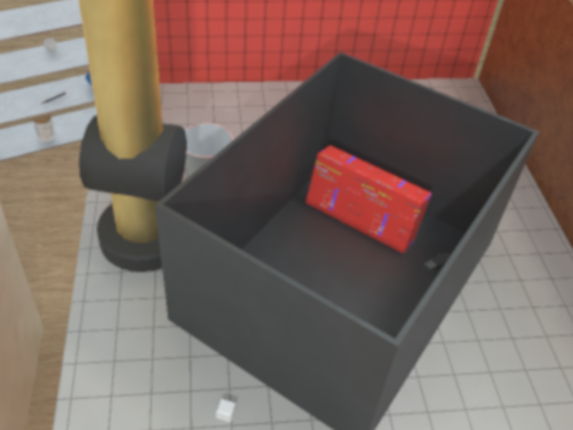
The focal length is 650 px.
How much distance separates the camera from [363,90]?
0.96m

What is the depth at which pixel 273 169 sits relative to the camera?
0.93 meters

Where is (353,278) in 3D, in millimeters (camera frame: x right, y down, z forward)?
(97, 91, 937)

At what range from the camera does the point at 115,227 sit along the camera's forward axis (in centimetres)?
93.1

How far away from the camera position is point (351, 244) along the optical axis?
3.221 ft

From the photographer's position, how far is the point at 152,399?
79.1 cm

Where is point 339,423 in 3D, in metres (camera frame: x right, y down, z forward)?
(0.062, 0.241, 0.761)

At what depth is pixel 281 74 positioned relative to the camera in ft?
4.27

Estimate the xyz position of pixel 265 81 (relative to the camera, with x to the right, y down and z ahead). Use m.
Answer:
(-0.041, -0.271, 1.311)

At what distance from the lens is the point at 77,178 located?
2201 millimetres

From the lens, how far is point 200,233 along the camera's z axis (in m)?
0.69

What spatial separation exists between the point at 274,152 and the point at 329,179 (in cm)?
11.8

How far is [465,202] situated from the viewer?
3.208 feet
